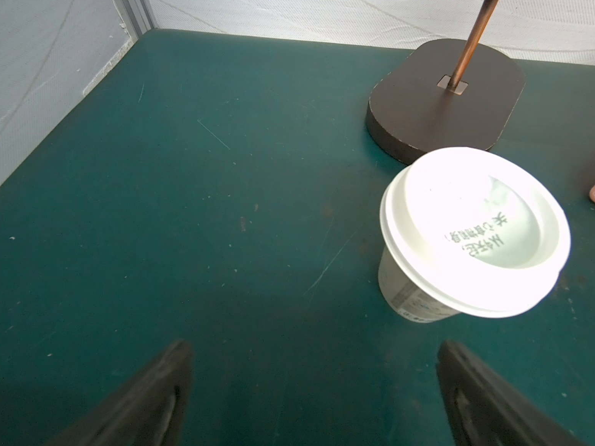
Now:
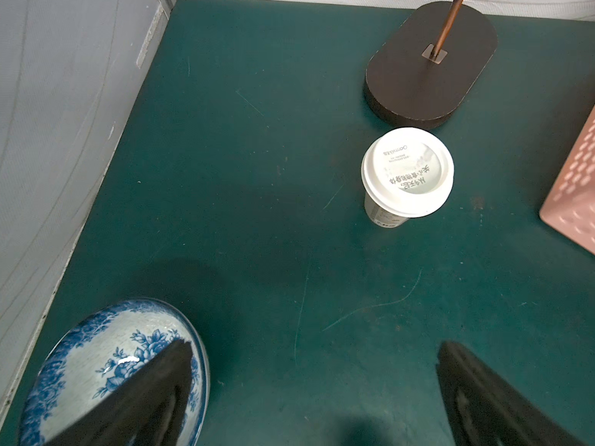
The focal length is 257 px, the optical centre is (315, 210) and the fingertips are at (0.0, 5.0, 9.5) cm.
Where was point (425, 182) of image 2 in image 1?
[505, 245]
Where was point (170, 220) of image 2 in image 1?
[40, 306]
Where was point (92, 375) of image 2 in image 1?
out of view
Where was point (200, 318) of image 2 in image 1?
out of view
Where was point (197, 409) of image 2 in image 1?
out of view
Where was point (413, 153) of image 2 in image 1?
[474, 188]
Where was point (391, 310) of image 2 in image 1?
out of view
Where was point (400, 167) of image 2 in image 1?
[454, 214]
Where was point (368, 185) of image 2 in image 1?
[394, 244]
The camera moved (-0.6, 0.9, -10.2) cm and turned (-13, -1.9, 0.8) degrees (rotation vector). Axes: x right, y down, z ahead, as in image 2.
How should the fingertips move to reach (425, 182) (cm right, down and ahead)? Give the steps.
Same point in image 1: (505, 245)
Lens distortion: small
With the camera's turn undone = (505, 245) rotated by (13, 1.9, -0.8) degrees = (518, 184)
Parallax in x = 518 - 425 = 93 px
Pixels from centre = 518 - 315 = 203 px
Depth = (focal length * move right - pixels from centre * move ahead) / parallax = (257 * (-0.6) - 203 * (-10.2)) / 93 = (-154.2 - (-2070.6)) / 93 = 1916.4 / 93 = 20.6 cm
Right of the camera = (x - centre x) * depth / focal length = (425 - 315) * 20.6 / 257 = 8.8 cm
Down from the camera = (y - centre y) * depth / focal length = (182 - 210) * 20.6 / 257 = -2.2 cm
Offset = (right, down, depth) - fingertips = (8.8, -2.2, 20.6) - (0.0, 5.0, 9.5) = (8.8, -7.2, 11.1) cm
Between the fingers? no
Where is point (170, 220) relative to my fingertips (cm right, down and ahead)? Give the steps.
Same point in image 1: (40, 306)
Lens distortion: small
With the camera's turn undone = (40, 306) rotated by (13, 1.9, -0.8) degrees = (73, 245)
Parallax in x = 73 - 170 = -97 px
Pixels from centre = 73 - 315 = -242 px
Depth = (focal length * move right - pixels from centre * move ahead) / parallax = (257 * (-0.6) - (-242) * (-10.2)) / (-97) = (-154.2 - 2468.4) / (-97) = -2622.6 / (-97) = 27.0 cm
Right of the camera = (x - centre x) * depth / focal length = (170 - 315) * 27.0 / 257 = -15.2 cm
Down from the camera = (y - centre y) * depth / focal length = (220 - 210) * 27.0 / 257 = 1.1 cm
Offset = (right, down, depth) - fingertips = (-15.2, 1.1, 27.0) - (0.0, 5.0, 9.5) = (-15.2, -3.9, 17.5) cm
Between the fingers? no
